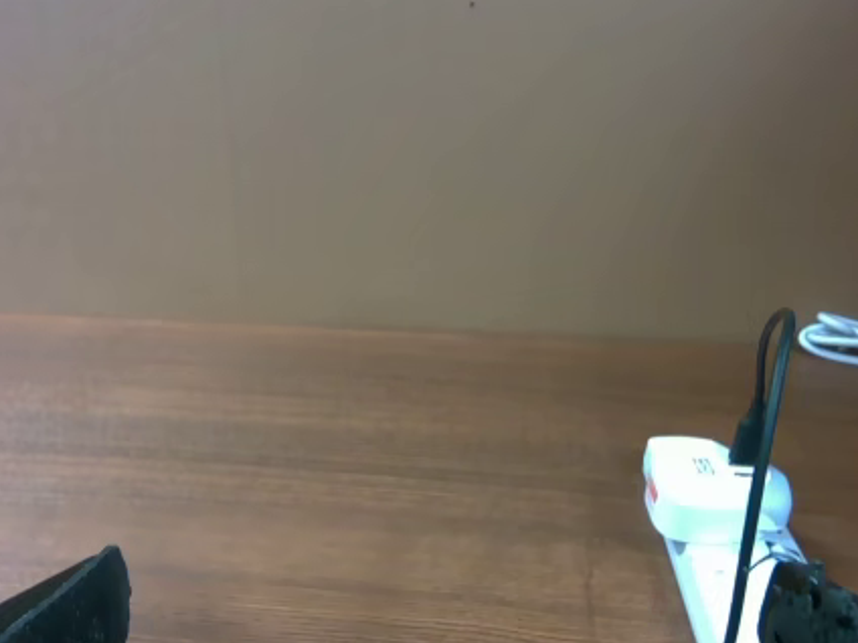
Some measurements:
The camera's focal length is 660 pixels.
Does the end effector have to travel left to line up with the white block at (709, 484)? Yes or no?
No
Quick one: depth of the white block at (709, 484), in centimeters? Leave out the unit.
33.6
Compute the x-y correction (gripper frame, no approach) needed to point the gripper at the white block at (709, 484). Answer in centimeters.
right by 13.3, down by 13.1
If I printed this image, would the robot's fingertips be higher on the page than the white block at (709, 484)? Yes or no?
No
